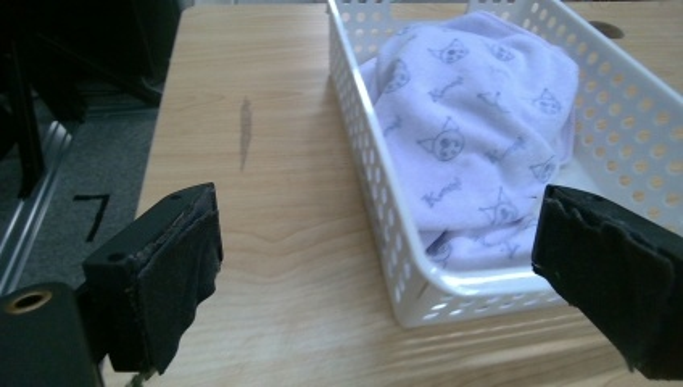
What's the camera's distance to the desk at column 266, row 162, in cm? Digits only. 27.7
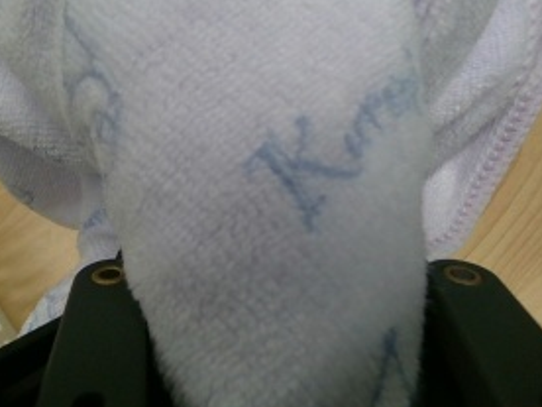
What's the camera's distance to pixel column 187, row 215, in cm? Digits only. 6.3
